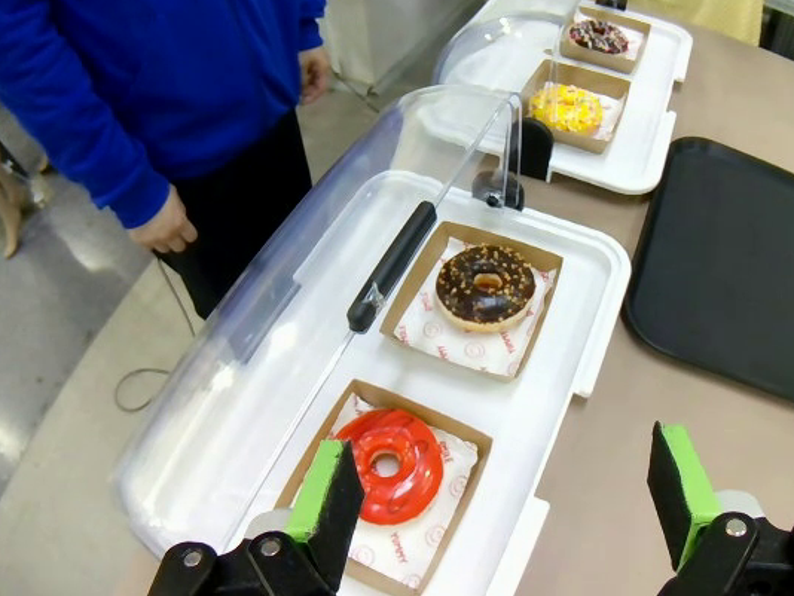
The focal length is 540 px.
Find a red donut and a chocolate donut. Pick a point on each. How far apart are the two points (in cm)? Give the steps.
Red donut: at (384, 431), depth ≈ 41.1 cm
Chocolate donut: at (486, 283), depth ≈ 50.8 cm
Offset in the image plane ≈ 14.4 cm
Depth offset = 50.8 - 41.1 = 9.7 cm
Straight-line distance = √(offset in the image plane² + depth offset²) = √(14.4² + 9.7²) = 17.4 cm
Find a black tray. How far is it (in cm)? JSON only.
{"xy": [738, 293], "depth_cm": 53.3}
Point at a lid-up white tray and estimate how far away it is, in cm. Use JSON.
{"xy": [629, 167], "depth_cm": 63.3}
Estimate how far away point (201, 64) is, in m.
0.584
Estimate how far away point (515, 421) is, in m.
0.451
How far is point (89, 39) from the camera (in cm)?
46.7
